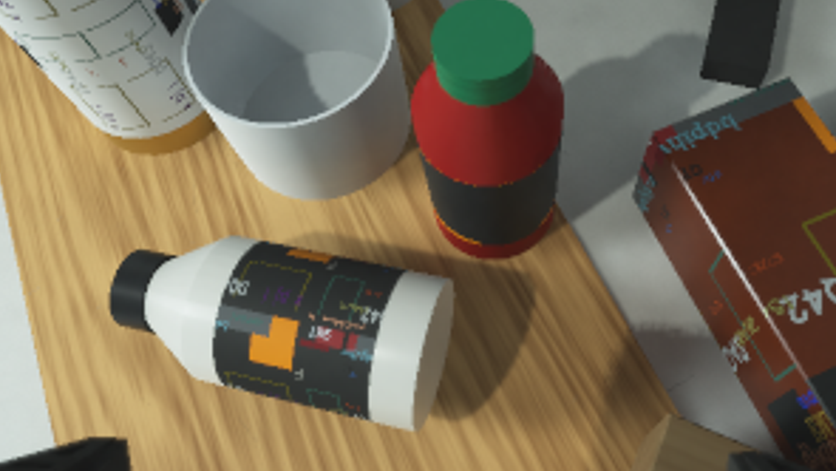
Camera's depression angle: 65°
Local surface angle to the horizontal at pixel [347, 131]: 89°
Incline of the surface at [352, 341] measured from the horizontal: 17°
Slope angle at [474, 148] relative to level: 60°
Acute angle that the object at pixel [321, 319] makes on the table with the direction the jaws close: 12°
